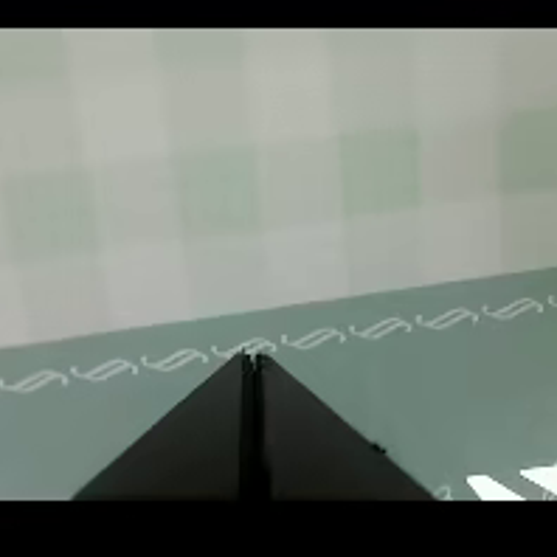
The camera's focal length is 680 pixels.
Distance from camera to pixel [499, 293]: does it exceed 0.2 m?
Yes

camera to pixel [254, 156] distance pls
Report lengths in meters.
About 0.320 m

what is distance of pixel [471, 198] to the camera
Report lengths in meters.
About 0.336 m

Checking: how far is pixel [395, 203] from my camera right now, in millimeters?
About 333 mm

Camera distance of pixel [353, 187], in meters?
About 0.329 m

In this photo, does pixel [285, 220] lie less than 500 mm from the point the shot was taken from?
Yes

